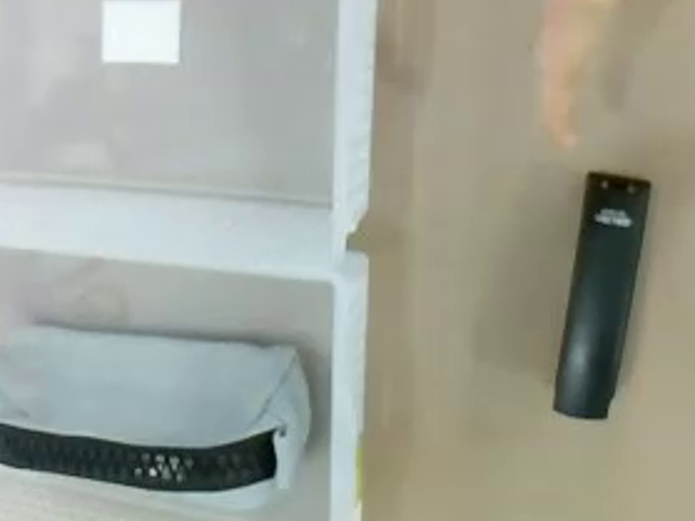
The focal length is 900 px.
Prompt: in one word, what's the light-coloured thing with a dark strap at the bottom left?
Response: pouch

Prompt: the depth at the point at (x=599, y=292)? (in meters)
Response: 0.408 meters

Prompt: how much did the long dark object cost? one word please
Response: unknown

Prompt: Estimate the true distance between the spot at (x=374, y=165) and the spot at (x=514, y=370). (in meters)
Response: 0.132 meters

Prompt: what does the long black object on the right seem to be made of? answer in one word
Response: plastic

